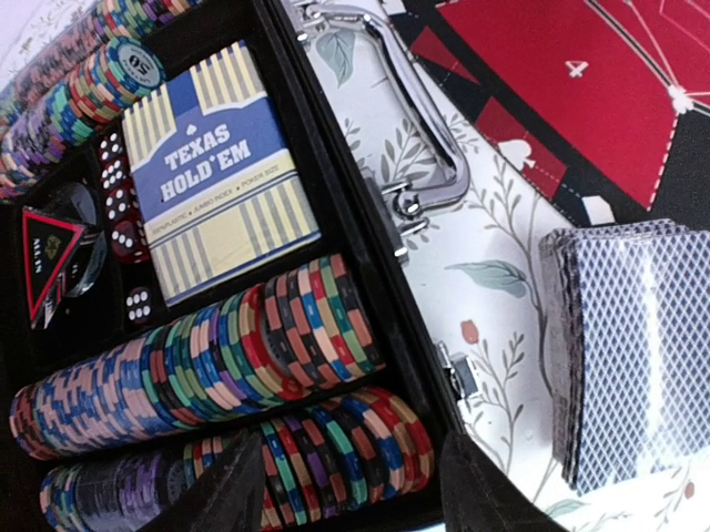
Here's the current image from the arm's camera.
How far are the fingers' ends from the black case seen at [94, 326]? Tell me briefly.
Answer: Around 0.134 m, I'd say.
